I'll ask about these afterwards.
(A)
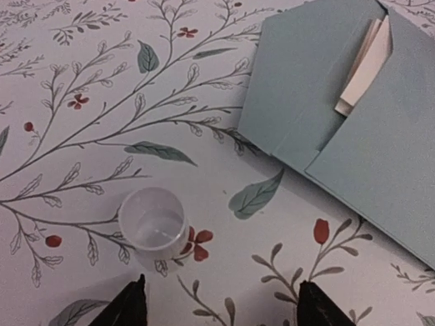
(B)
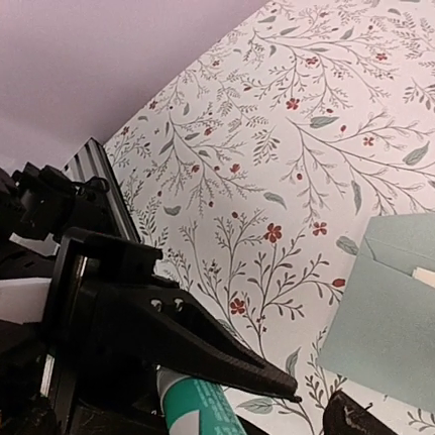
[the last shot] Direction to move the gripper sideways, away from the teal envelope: left.
